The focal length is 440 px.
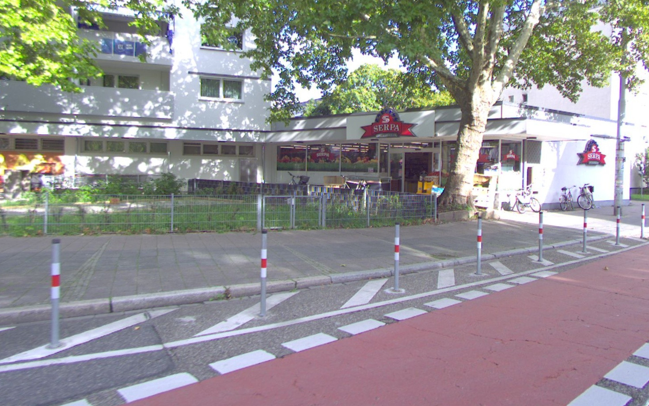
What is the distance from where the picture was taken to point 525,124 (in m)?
15.4

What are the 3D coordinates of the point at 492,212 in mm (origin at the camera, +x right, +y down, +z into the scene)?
(5652, 286, 14896)

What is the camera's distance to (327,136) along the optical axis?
20.7 m

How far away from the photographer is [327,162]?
23.3 meters

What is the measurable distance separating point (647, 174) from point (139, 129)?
127 feet

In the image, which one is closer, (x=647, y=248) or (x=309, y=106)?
(x=647, y=248)

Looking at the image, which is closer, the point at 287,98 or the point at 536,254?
the point at 536,254

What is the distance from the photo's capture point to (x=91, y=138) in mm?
22455

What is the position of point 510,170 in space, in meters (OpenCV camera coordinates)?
(7.69, -1.29, 18.21)

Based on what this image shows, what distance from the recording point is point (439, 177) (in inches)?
767

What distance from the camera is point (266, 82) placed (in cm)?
2485

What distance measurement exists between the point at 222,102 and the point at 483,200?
14.7 m

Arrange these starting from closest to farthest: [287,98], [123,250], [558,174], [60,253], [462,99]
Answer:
[60,253] < [123,250] < [462,99] < [287,98] < [558,174]

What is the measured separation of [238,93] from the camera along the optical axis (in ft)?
82.5

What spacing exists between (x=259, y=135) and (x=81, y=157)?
29.8 feet

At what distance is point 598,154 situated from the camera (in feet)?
72.0

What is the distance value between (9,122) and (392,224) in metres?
18.1

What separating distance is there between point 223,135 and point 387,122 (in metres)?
8.87

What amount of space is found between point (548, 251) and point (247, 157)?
1736cm

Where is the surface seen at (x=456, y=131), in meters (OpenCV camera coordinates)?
(5.12, -2.67, 16.99)

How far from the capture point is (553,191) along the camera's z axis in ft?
66.1

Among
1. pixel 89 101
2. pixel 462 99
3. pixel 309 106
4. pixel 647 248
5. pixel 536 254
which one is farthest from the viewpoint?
pixel 309 106
